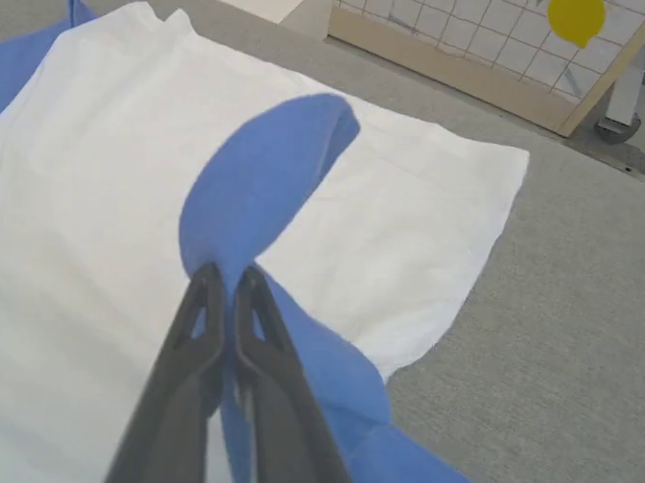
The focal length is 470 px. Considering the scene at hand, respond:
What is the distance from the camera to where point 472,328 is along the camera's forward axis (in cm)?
29.0

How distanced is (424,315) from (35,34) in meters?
0.373

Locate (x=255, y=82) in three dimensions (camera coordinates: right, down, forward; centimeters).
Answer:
(-5.1, -12.4, 36.6)

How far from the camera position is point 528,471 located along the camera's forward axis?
256 mm

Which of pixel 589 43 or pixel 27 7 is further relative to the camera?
pixel 589 43

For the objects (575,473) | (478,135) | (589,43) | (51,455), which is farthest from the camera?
(589,43)

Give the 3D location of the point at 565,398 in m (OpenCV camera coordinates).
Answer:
(0.124, 0.082, 0.279)

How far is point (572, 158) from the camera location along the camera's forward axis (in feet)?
1.298

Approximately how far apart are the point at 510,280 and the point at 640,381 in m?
0.081

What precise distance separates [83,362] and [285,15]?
70.8 cm

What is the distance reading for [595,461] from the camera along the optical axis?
265 millimetres

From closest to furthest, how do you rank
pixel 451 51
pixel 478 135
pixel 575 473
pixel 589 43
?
1. pixel 575 473
2. pixel 478 135
3. pixel 589 43
4. pixel 451 51

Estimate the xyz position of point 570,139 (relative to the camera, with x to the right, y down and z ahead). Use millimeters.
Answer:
(420, -178, 927)

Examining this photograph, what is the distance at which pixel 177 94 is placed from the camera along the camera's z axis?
345mm

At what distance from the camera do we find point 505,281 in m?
0.311

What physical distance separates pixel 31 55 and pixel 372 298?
0.329m

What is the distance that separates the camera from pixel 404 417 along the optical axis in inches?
10.03

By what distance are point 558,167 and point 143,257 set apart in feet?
0.981

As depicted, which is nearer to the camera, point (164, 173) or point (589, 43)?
point (164, 173)

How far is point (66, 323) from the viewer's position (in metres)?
0.247

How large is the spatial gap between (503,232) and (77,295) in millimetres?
267

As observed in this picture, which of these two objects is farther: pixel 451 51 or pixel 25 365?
pixel 451 51

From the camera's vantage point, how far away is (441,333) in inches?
11.14
